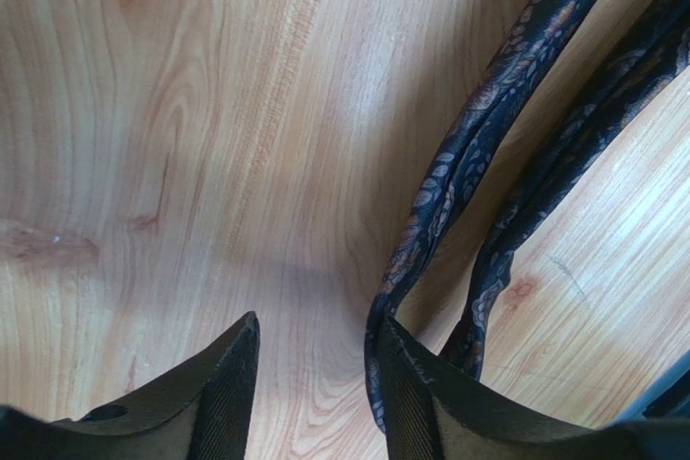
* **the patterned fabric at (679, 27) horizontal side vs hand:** Right
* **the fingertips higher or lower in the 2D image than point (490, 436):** Higher
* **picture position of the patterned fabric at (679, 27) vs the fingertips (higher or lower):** Higher
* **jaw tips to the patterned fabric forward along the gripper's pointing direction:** 49 millimeters
